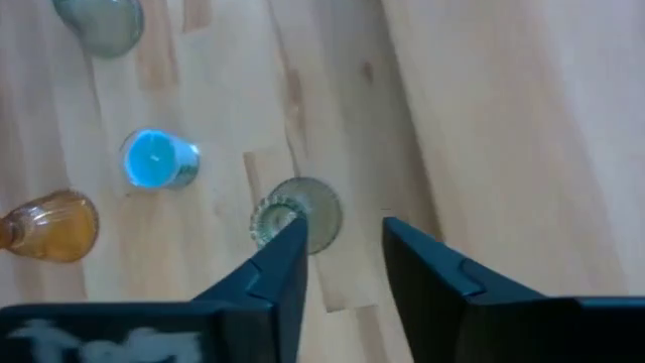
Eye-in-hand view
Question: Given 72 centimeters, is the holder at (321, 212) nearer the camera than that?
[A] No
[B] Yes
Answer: [B]

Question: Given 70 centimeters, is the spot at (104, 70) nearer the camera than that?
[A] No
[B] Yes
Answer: [B]

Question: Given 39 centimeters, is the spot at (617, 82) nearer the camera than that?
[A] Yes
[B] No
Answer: [A]

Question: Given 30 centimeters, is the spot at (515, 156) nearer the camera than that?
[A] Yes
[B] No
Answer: [A]

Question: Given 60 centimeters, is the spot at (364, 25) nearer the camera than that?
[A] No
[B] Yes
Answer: [B]

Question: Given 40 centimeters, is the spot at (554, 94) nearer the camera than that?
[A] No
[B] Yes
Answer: [B]

